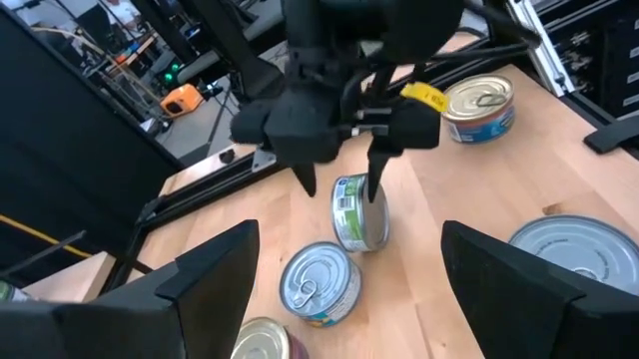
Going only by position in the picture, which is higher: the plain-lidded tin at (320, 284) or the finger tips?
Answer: The finger tips.
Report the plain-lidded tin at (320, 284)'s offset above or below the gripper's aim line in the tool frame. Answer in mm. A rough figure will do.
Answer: 160 down
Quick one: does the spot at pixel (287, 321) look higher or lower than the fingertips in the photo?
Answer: Lower.
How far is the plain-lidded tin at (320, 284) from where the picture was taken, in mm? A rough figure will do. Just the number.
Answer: 338
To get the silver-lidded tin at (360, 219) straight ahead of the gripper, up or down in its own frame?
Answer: down
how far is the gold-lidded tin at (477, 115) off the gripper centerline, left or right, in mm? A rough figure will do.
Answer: 171 to the right
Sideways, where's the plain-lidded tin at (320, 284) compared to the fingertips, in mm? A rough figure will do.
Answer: 12 to the left
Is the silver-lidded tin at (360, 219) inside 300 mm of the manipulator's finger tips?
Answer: Yes.
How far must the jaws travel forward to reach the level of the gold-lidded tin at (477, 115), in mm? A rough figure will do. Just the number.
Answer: 285
